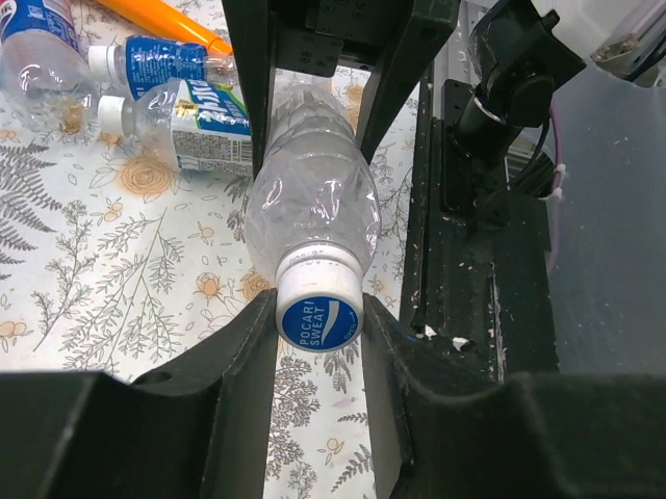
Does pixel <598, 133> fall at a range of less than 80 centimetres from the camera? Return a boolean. True
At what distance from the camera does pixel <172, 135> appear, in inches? 12.3
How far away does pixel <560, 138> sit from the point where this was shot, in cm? 46.6
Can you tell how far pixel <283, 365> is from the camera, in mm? 295
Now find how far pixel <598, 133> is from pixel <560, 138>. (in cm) 8.7
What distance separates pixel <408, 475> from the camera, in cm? 7.0
